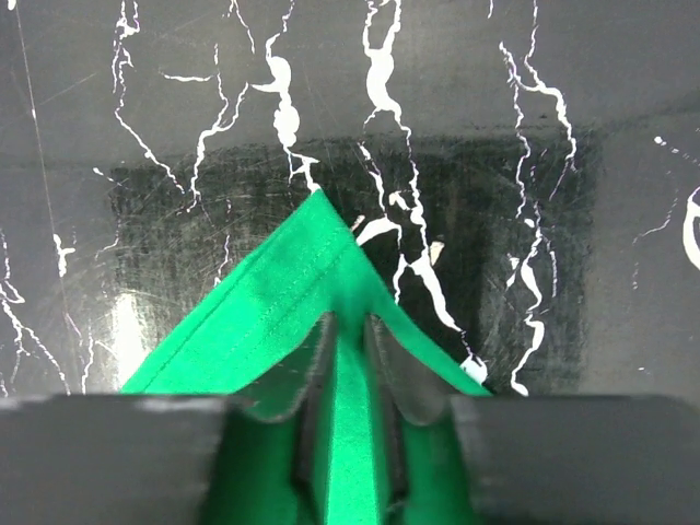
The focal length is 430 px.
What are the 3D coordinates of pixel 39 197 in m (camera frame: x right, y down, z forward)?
(-0.118, -0.026, 0.159)

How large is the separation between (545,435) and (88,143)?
17.4 cm

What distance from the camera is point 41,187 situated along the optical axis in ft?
0.52

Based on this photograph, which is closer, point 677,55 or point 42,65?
point 677,55

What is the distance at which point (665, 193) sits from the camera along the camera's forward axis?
0.14 m

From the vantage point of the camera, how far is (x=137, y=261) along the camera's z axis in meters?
0.16

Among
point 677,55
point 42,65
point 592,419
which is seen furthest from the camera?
point 42,65

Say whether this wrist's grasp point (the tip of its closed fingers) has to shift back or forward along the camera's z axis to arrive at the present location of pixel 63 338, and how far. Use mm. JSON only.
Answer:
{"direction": "forward", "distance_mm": 20}

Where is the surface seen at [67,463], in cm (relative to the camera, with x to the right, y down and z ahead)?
(-2.1, 1.4, 3.1)

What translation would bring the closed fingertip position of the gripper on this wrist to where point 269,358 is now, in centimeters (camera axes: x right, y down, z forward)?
(-2.9, 1.4, 0.7)

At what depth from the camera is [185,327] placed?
16.0 centimetres

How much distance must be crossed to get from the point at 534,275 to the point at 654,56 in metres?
0.07

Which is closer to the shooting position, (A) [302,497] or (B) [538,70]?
(A) [302,497]

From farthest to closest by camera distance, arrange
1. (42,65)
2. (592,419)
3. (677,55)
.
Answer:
(42,65) → (677,55) → (592,419)

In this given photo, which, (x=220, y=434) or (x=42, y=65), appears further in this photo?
(x=42, y=65)

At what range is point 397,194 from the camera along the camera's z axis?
14.4 centimetres

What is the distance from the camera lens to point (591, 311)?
14.4cm

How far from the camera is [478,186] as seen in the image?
141 mm

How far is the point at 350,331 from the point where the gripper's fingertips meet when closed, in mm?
5

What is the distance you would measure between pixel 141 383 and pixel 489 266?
0.14 meters

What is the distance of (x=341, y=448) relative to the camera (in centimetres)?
16.0

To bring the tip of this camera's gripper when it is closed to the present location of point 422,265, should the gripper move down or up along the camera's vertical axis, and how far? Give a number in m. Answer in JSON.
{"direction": "up", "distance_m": 0.020}

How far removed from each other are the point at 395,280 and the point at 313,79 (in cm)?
7.3

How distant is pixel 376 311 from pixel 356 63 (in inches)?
3.25

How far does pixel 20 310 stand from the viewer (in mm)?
169

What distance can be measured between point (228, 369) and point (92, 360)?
2.31 inches

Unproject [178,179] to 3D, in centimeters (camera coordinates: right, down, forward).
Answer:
(-6.3, -3.1, 15.2)
